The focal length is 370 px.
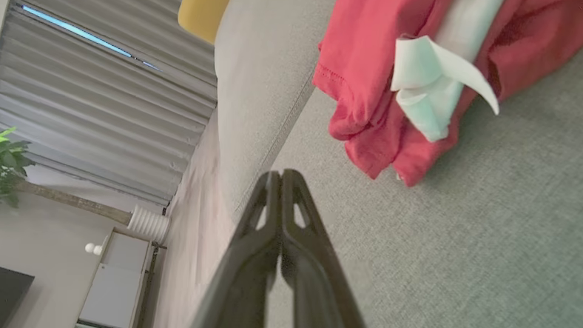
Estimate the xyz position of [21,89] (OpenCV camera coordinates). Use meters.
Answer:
(-2.622, -0.724, 3.371)

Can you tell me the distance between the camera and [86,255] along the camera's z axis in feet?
9.903

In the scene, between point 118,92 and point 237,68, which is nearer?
point 237,68

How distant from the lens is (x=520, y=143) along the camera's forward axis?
6.05 inches

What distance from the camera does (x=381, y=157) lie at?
197 mm

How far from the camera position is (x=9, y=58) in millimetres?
3238

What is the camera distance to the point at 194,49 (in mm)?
3510

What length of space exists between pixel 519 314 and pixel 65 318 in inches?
120.71

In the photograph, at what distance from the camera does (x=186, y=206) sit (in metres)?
3.106

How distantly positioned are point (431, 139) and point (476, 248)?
0.050 m

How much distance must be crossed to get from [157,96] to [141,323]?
2.114 metres

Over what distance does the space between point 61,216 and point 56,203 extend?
0.586 ft

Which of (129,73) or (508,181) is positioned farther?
(129,73)

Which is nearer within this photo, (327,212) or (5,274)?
(327,212)

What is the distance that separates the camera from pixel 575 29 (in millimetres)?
142

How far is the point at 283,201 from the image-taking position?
0.089 metres

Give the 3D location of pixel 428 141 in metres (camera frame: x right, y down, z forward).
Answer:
(0.066, -0.011, 0.177)

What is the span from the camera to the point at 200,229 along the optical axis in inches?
90.04

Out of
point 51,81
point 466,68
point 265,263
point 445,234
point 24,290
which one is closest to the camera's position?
point 265,263

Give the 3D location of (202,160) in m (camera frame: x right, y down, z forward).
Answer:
(-0.799, -0.033, 3.234)

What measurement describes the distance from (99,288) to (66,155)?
6.209 feet

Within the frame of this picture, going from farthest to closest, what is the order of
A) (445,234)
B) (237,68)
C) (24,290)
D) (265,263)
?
(24,290), (237,68), (445,234), (265,263)

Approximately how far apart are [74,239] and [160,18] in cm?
214.0
